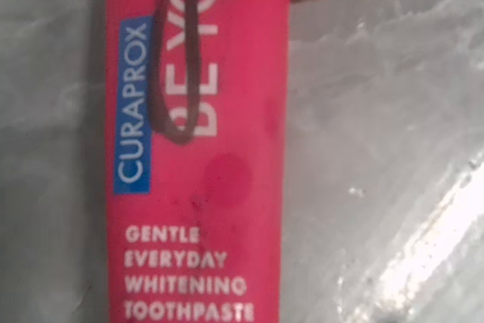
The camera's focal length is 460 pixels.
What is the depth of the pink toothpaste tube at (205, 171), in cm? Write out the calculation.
Actual span: about 3.5 cm
Edges: (106, 173), (282, 171)
Span in pixels = sqrt((282 - 106)^2 + (173 - 171)^2) = 176 px
Distance from the camera = focal length * actual span / span in pixels = 460 * 3.5 / 176 = 9.1 cm
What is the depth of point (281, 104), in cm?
9.6
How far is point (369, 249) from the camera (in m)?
0.106
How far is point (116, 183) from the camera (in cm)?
9.2
